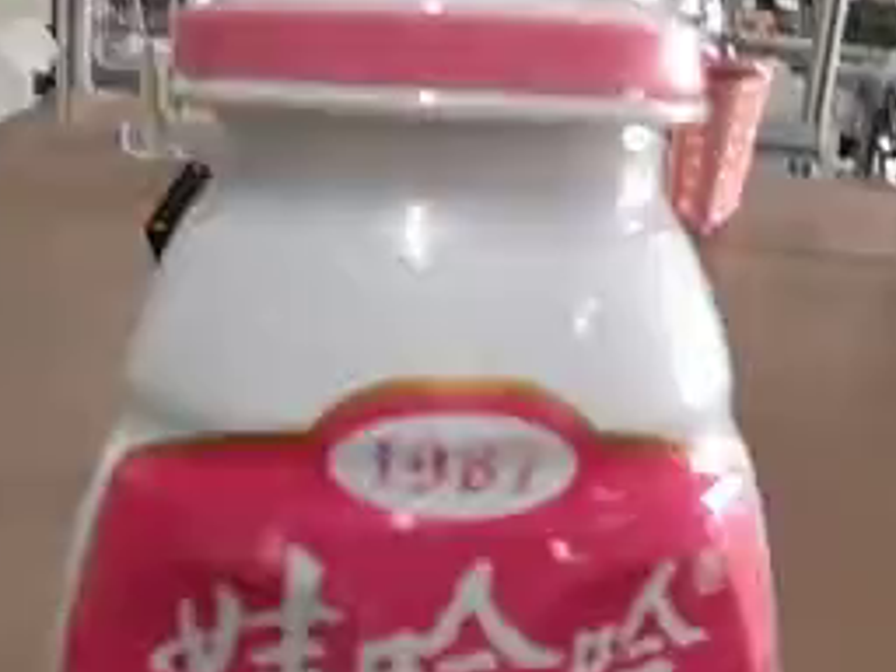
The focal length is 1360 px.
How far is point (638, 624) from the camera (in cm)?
9.1
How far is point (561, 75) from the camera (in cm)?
8.8
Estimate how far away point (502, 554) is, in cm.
8.7
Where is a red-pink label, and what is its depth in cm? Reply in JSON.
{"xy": [446, 617], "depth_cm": 8.6}
